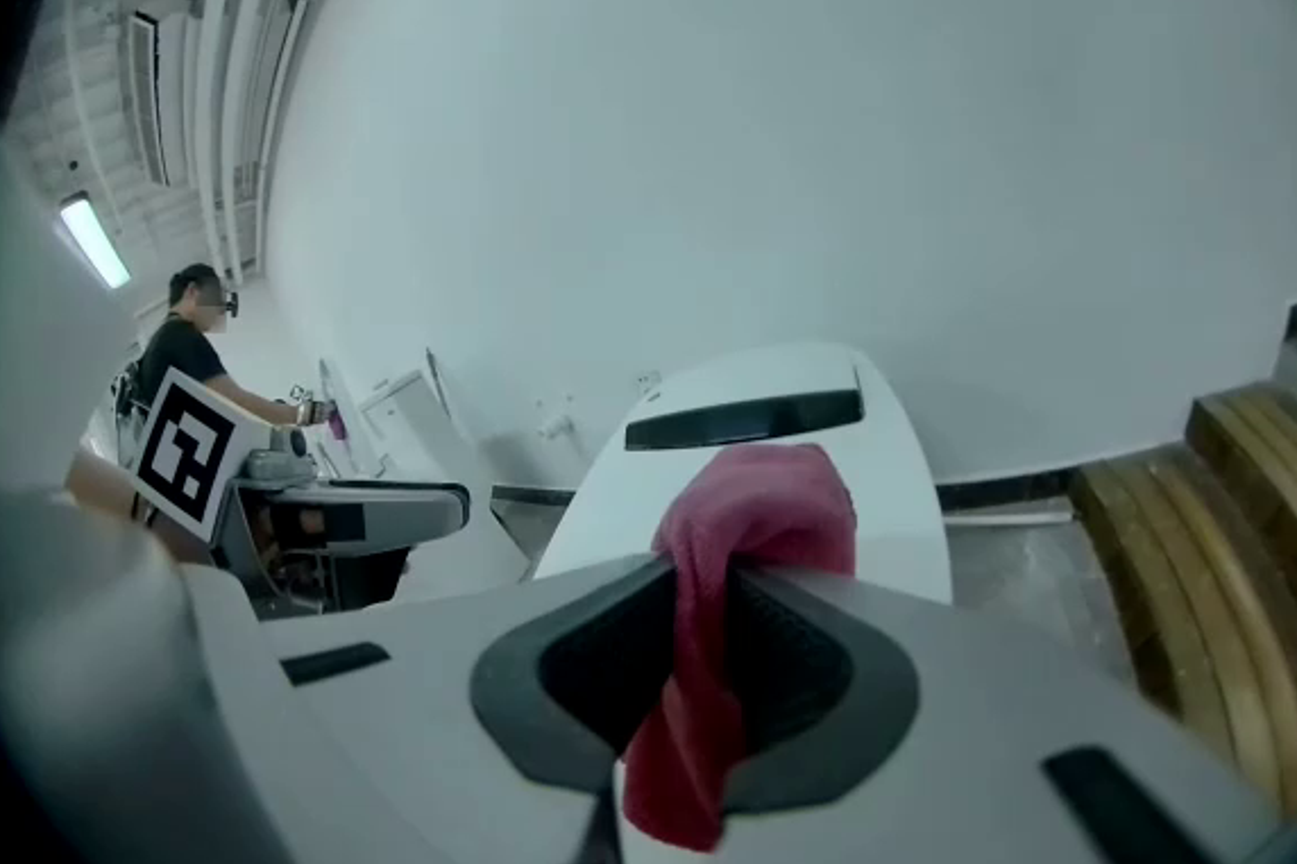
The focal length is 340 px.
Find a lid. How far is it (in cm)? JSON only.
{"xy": [753, 379], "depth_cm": 44.5}
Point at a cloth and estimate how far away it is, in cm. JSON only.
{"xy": [719, 613], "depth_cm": 9.4}
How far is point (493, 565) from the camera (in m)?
0.900
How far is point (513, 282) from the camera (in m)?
0.808
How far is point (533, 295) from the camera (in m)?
0.806
